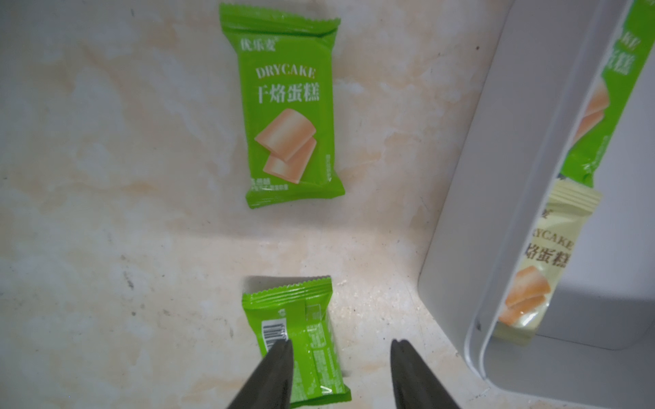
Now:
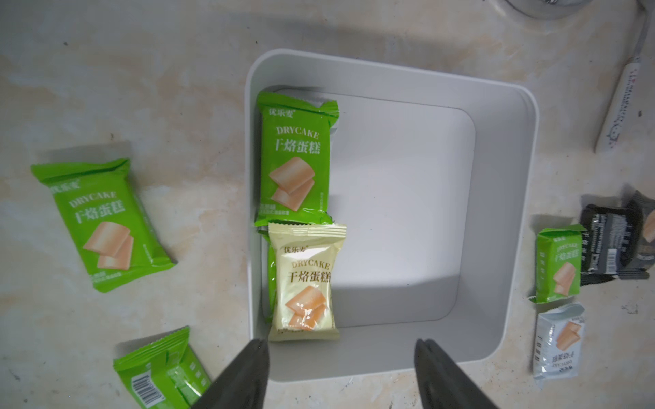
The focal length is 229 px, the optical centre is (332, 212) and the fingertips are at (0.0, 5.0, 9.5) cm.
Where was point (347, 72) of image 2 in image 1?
out of view
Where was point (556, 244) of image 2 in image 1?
out of view
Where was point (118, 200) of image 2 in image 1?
[315, 82]
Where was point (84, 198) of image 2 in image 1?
[275, 68]
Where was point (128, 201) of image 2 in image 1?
[325, 87]
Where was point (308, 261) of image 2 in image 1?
[543, 232]
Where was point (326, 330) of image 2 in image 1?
[526, 331]
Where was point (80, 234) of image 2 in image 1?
[256, 119]
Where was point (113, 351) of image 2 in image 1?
[240, 284]
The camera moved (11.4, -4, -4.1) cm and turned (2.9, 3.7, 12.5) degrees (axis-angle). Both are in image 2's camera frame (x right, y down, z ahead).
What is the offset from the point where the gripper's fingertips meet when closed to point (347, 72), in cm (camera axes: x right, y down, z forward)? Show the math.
In image 1: out of view, so can't triangulate
Depth ≈ 13.5 cm
Right of the camera ≈ 0.9 cm
Down from the camera ≈ -7.7 cm
From the fingertips = (right, down, depth) − fingertips = (0.9, -7.7, 13.5) − (0.0, 5.0, 9.5) = (0.9, -12.7, 4.0) cm
Between the fingers? no
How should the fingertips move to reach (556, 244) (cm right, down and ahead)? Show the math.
In image 1: out of view, so can't triangulate
Depth ≈ 21.8 cm
Right of the camera ≈ 21.3 cm
Down from the camera ≈ 2.8 cm
From the fingertips = (right, down, depth) − fingertips = (21.3, 2.8, 21.8) − (0.0, 5.0, 9.5) = (21.3, -2.2, 12.3) cm
Between the fingers? no
